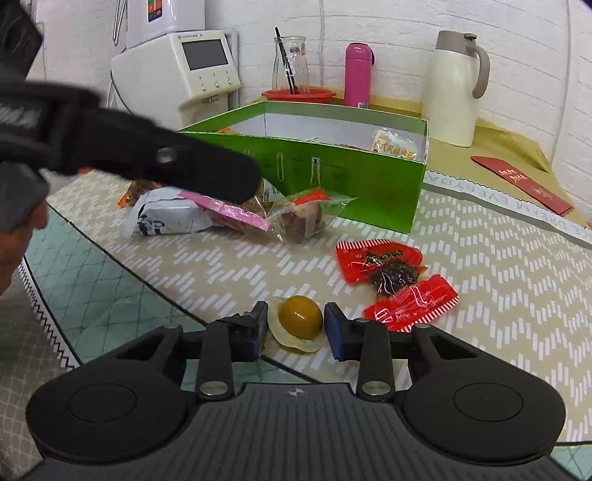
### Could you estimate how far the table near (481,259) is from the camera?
It's roughly 8.2 in from the lens.

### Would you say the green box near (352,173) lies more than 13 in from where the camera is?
No

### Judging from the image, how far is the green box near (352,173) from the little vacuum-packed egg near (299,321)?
Roughly 5.5 in.

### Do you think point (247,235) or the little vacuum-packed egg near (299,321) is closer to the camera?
The little vacuum-packed egg near (299,321) is closer to the camera.

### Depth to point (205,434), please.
Estimated at 1.6 in.

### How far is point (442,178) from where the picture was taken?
Roughly 13.5 in.

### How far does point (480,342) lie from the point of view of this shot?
Roughly 5.7 in from the viewpoint.

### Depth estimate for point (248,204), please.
Close to 8.6 in.

